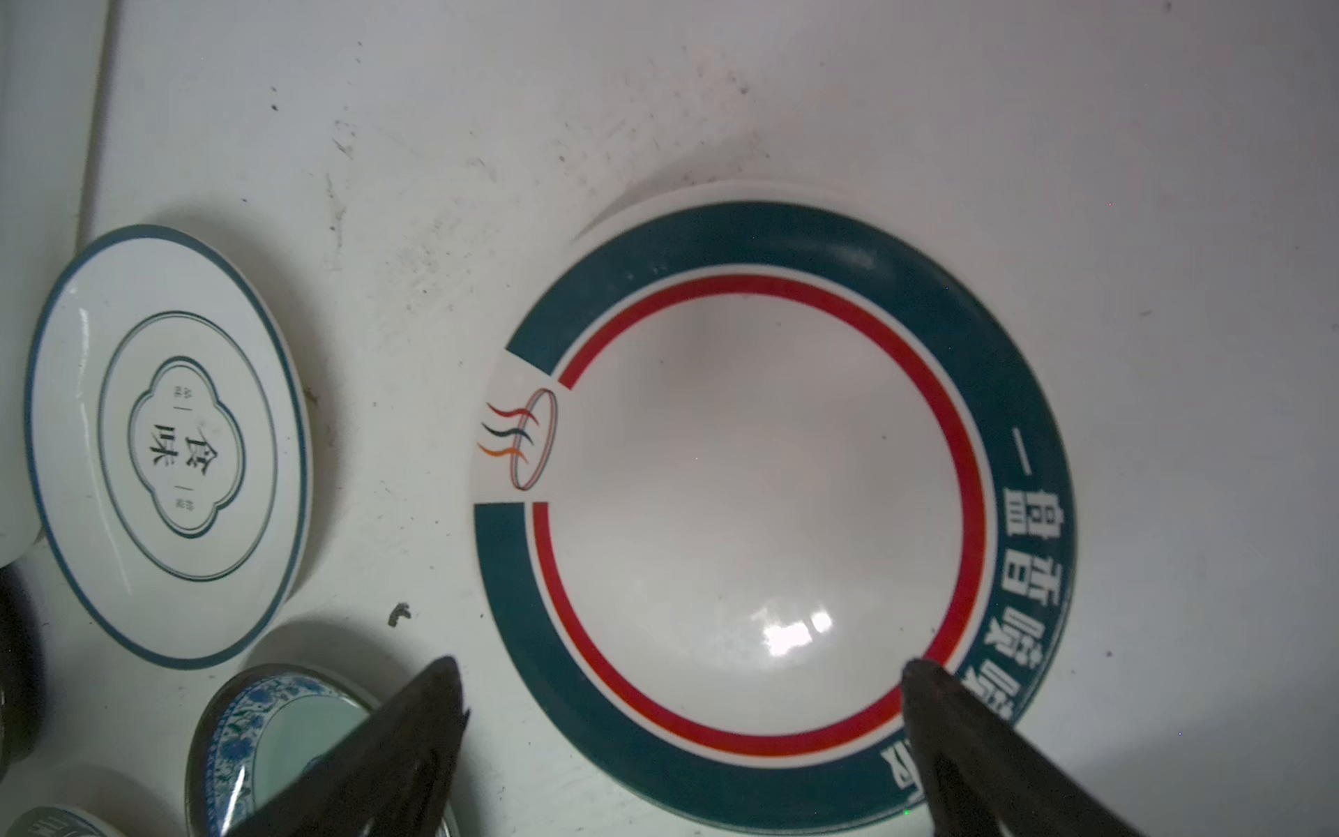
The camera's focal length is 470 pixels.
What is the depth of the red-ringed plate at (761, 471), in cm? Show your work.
Real span ≈ 18.4 cm
Opposite edges: (473, 536), (1073, 495)
Span in the image = √((1073 - 473)² + (536 - 495)²) = 601 px
Distance from the camera = focal length · real span / span in the image = 470 · 18.4 / 601 = 14.4 cm
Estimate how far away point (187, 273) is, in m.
0.203
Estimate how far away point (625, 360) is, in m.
0.163
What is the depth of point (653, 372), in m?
0.161
